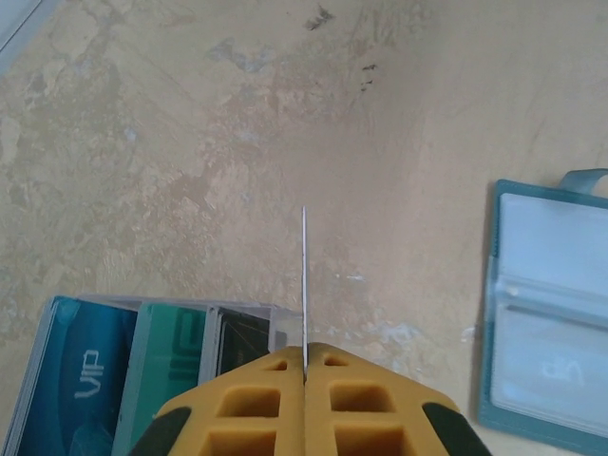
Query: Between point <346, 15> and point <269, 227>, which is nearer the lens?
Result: Point <269, 227>.
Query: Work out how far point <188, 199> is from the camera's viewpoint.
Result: About 10.9 inches.
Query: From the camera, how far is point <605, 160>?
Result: About 10.4 inches.
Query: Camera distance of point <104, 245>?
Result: About 10.5 inches.
